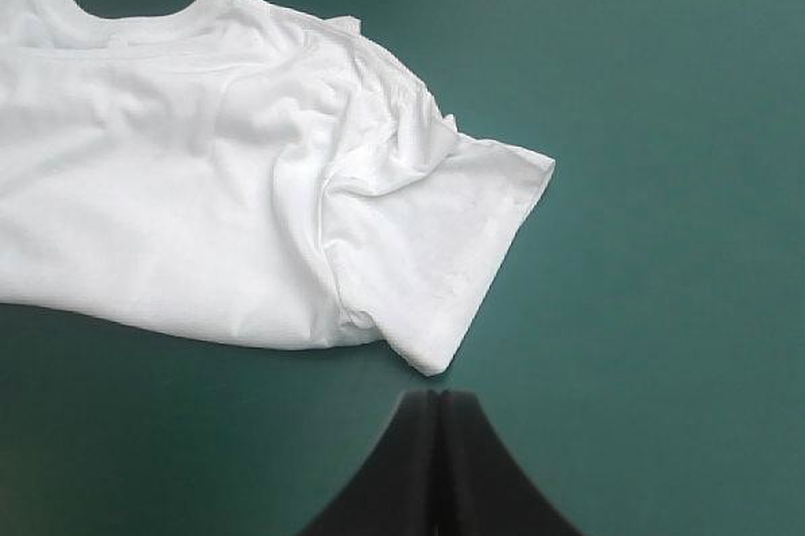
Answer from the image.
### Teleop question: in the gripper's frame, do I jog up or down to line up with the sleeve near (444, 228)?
Move the gripper down.

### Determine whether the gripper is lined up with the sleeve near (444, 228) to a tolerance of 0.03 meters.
no

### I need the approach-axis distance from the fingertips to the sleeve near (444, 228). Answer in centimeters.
Around 34.0 centimeters to go.

